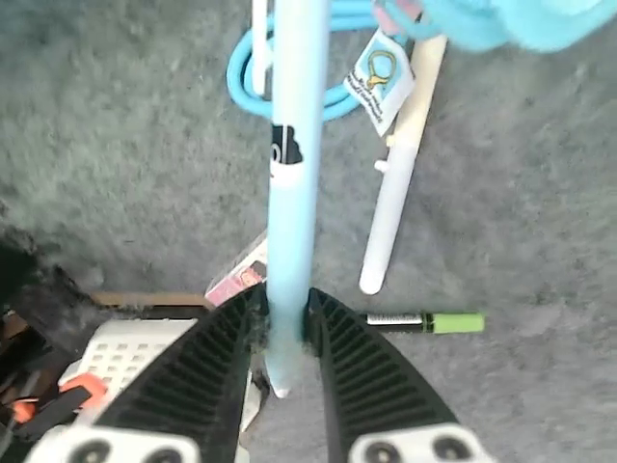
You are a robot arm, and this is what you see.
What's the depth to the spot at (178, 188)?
0.208 m
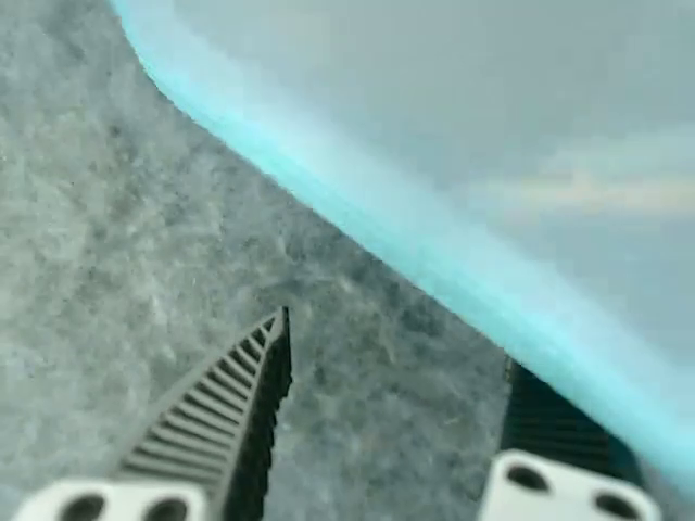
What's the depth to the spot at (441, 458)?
0.136 m
